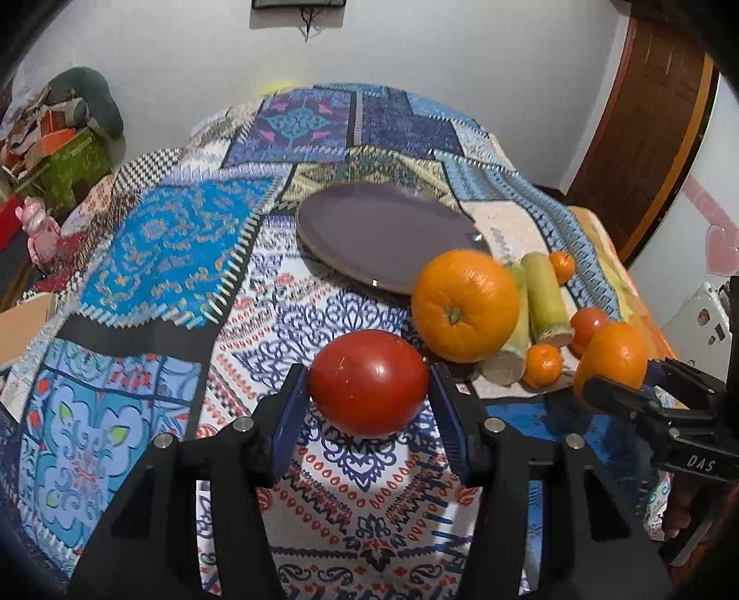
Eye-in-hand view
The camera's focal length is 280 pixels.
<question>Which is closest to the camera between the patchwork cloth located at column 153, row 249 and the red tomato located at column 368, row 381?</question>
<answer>red tomato</answer>
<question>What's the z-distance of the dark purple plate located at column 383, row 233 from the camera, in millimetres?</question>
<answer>280</answer>
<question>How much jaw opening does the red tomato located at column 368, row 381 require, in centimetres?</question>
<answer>4.6</answer>
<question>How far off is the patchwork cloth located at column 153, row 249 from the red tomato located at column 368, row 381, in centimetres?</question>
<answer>25.5</answer>
